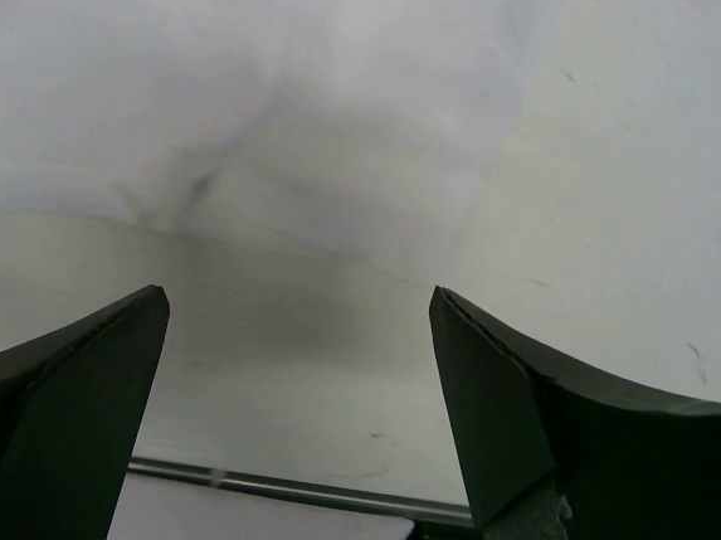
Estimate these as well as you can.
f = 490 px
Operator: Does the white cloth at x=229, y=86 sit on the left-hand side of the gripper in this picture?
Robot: yes
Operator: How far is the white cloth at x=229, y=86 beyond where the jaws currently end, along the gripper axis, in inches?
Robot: 3.4 inches
